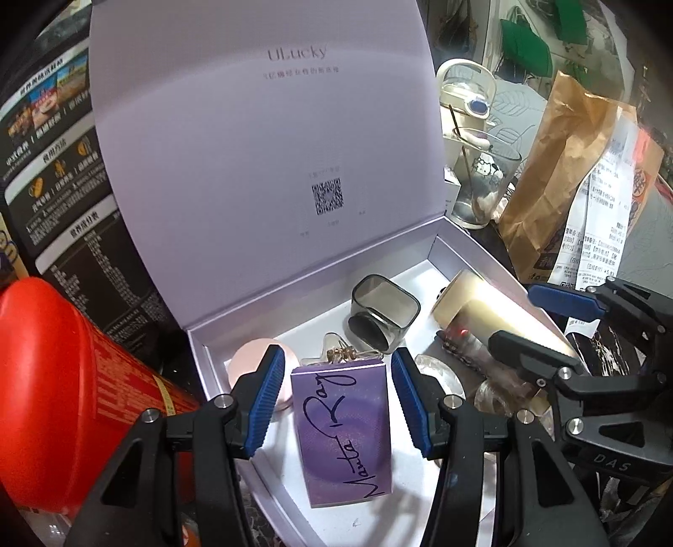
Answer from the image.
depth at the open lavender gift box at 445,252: 22.1 centimeters
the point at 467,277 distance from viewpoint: 14.6 centimeters
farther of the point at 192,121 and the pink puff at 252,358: The pink puff at 252,358
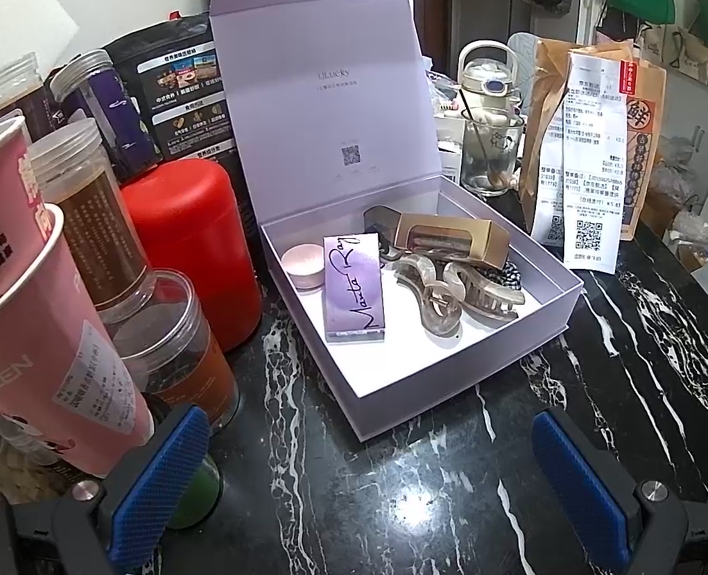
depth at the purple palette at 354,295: 33.9 centimeters
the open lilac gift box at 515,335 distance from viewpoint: 28.4 centimeters
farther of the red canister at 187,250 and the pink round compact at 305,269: The pink round compact
